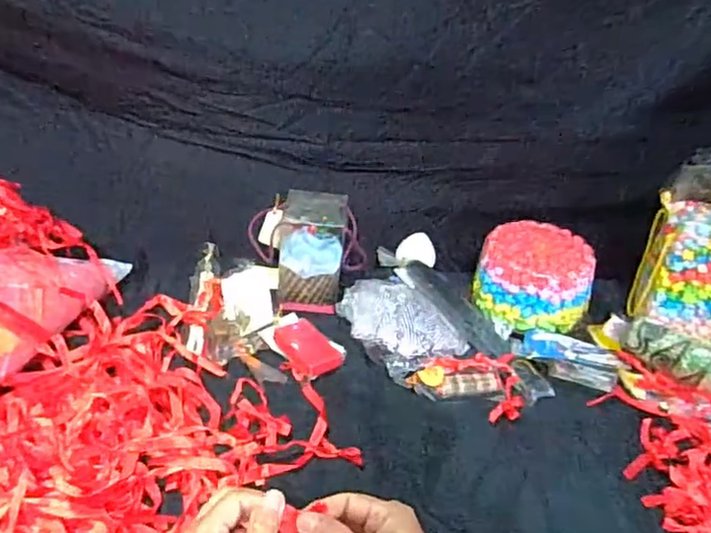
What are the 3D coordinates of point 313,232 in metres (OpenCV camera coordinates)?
(-0.047, -0.038, 0.697)

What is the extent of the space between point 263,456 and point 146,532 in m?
0.109

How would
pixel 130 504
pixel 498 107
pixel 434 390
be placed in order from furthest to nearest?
1. pixel 498 107
2. pixel 434 390
3. pixel 130 504

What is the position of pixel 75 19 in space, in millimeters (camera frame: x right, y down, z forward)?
(-313, -277, 696)

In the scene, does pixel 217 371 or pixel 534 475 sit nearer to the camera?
pixel 534 475

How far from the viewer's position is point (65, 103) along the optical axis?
2.463 ft

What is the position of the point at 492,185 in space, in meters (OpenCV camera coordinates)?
(0.188, -0.112, 0.854)

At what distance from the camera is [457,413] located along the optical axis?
1.980 feet

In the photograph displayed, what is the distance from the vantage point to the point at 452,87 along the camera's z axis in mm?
718

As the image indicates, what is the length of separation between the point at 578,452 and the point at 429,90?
41.7cm

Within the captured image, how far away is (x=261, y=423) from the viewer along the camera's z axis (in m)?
0.564

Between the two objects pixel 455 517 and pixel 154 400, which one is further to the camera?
pixel 154 400

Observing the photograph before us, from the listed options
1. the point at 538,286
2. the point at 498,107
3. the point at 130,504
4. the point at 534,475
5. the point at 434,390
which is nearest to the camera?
the point at 130,504

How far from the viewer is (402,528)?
0.416m

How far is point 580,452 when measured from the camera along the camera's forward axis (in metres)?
0.574

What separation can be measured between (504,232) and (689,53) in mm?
270

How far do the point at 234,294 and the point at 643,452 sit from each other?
1.459 feet

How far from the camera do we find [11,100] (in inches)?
29.41

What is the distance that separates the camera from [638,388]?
64.6 cm

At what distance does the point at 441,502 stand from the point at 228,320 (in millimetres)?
294

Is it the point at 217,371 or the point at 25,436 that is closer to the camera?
the point at 25,436

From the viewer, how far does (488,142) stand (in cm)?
79.6

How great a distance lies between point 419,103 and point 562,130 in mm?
191
